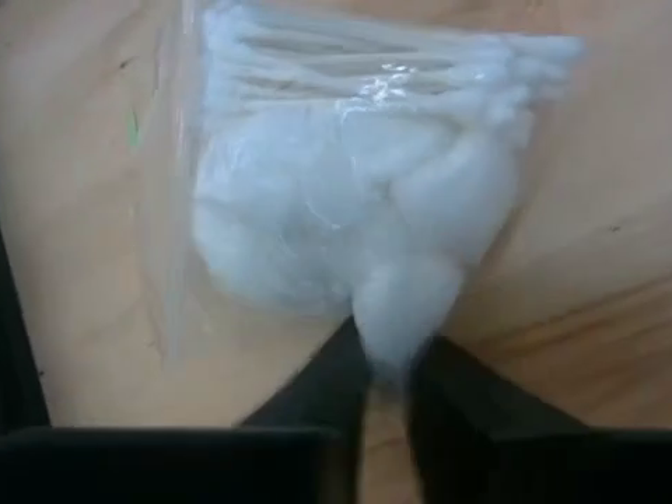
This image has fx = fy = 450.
<question>Let me know whether the point at (142, 94) is farther from the camera than 10 centimetres.</question>
<answer>yes</answer>
<question>How far does the point at (366, 37) sit from the point at (273, 245) (cm)? Roughly is fine. Spell it out.</question>
<answer>six centimetres</answer>
<question>What is the distance between the camera and the point at (665, 66) (cm)? Roughly is fine. Spell it out.</question>
<answer>ten centimetres</answer>
<question>Which one's nearer, the point at (273, 245) or the point at (123, 424)?</question>
<answer>the point at (273, 245)</answer>
<question>I want to know how far the point at (357, 130) is from the camera. In cm, please. Roughly is fine. Spell it out.</question>
<answer>ten centimetres</answer>
<question>how far is it the point at (665, 66) to the point at (142, 94)
In cm, please. Roughly is fine. Spell it out.</question>
<answer>fifteen centimetres</answer>
<question>Compute the depth of the point at (669, 315) in camera coordinates. In cm, please. Roughly is fine. Spell it out.</question>
<answer>nine centimetres</answer>
